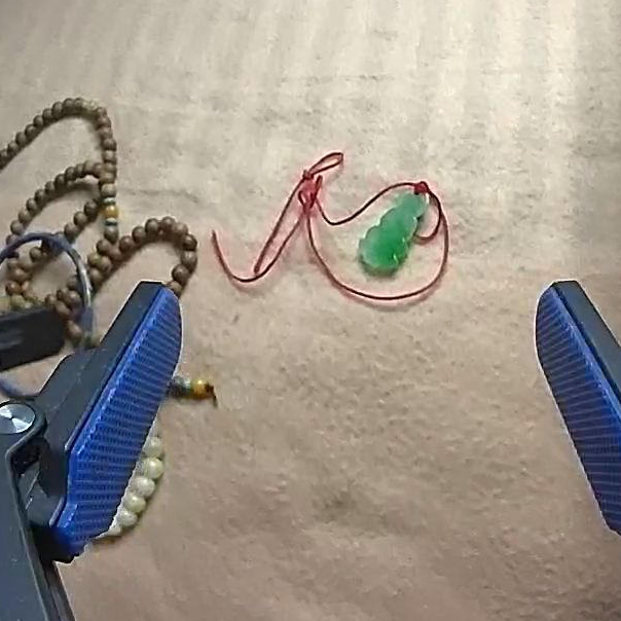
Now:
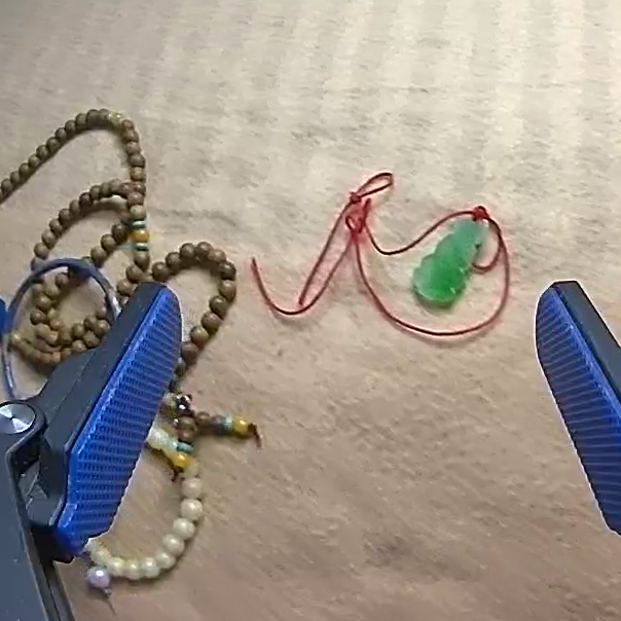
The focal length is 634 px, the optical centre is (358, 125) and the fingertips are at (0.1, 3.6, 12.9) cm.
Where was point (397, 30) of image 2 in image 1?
[351, 23]
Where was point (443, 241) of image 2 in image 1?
[387, 214]
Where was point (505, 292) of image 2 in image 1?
[444, 260]
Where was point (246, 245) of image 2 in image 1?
[207, 219]
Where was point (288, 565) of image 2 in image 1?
[241, 521]
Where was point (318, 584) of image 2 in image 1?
[269, 539]
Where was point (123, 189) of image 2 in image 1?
[96, 170]
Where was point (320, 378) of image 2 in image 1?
[272, 341]
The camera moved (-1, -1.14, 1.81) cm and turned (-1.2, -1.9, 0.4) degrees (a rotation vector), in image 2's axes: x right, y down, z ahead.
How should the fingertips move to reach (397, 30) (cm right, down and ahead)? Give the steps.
Same point in image 1: (351, 23)
Lens distortion: small
Without the rotation = (351, 23) rotated by (1.2, 1.9, -0.4) degrees = (371, 9)
Disparity in x = 371 - 397 = -26 px
Pixels from centre = 371 - 358 = 13 px
Depth = (focal length * move right - pixels from centre * move ahead) / disparity = (634 * (-1) - 13 * 1.81) / (-26) = (-634 - 23.53) / (-26) = -657.53 / (-26) = 25.3 cm
Right of the camera = (x - centre x) * depth / focal length = (397 - 358) * 25.3 / 634 = 1.6 cm
Down from the camera = (y - centre y) * depth / focal length = (30 - 125) * 25.3 / 634 = -3.8 cm
Offset = (right, down, depth) - fingertips = (1.6, -3.8, 25.3) - (0.1, 3.6, 12.9) = (1.5, -7.4, 12.4) cm
Between the fingers? no
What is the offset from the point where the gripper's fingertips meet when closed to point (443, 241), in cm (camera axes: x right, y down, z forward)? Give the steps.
Same point in image 1: (387, 214)
Lens distortion: small
Without the rotation = (387, 214) rotated by (1.2, 1.9, -0.4) degrees = (409, 200)
Disparity in y = 200 - 241 = -41 px
Pixels from centre = 200 - 125 = 75 px
Depth = (focal length * move down - pixels from centre * move ahead) / disparity = (634 * (-1.14) - 75 * 1.81) / (-41) = (-722.76 - 135.75) / (-41) = -858.51 / (-41) = 20.9 cm
Right of the camera = (x - centre x) * depth / focal length = (443 - 358) * 20.9 / 634 = 2.8 cm
Down from the camera = (y - centre y) * depth / focal length = (241 - 125) * 20.9 / 634 = 3.8 cm
Offset = (right, down, depth) - fingertips = (2.8, 3.8, 20.9) - (0.1, 3.6, 12.9) = (2.7, 0.2, 8.0) cm
Between the fingers? no
